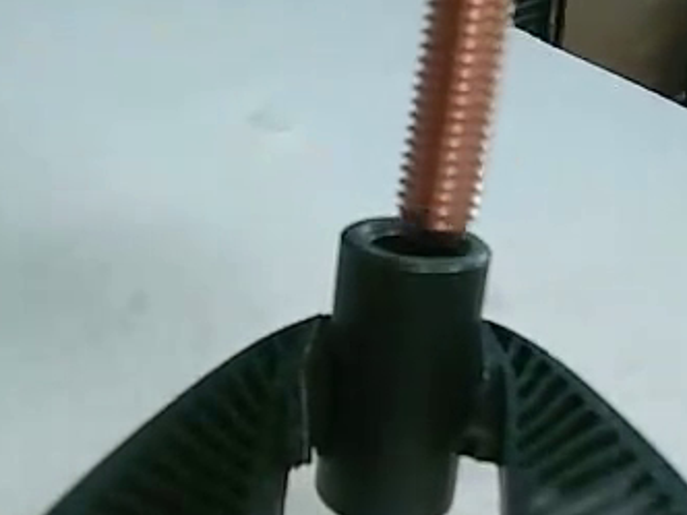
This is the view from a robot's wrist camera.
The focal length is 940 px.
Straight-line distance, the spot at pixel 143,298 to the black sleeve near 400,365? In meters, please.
approximately 0.212 meters
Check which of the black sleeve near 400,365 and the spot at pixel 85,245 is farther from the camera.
the spot at pixel 85,245
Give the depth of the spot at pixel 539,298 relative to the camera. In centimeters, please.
approximately 33.9 centimeters
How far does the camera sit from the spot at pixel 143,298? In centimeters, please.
approximately 31.8 centimeters
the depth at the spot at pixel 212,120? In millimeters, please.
approximately 411 millimeters
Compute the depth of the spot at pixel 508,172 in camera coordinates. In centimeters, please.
approximately 40.4 centimeters
